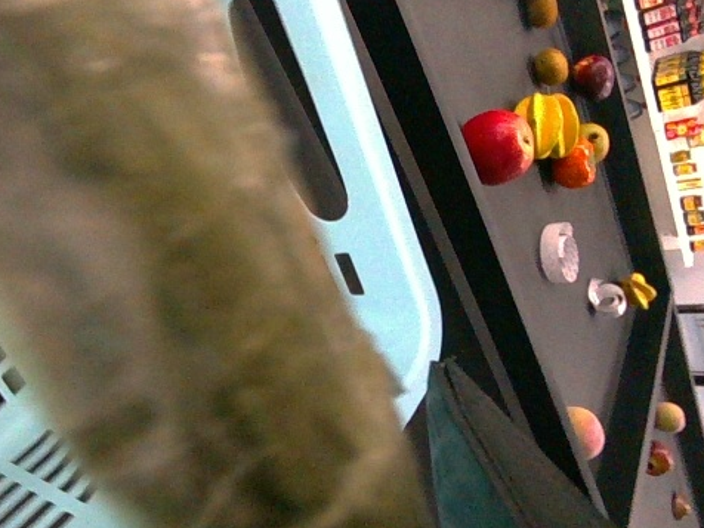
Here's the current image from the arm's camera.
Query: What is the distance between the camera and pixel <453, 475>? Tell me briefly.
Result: The scene depth at pixel <453, 475> is 8.5 centimetres.
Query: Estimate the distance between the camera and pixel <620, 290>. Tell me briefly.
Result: The picture puts pixel <620, 290> at a depth of 117.9 centimetres.
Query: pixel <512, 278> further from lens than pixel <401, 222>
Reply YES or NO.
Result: YES
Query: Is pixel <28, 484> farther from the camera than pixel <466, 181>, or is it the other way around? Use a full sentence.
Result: Between pixel <28, 484> and pixel <466, 181>, the object deeper in the scene is pixel <466, 181>.
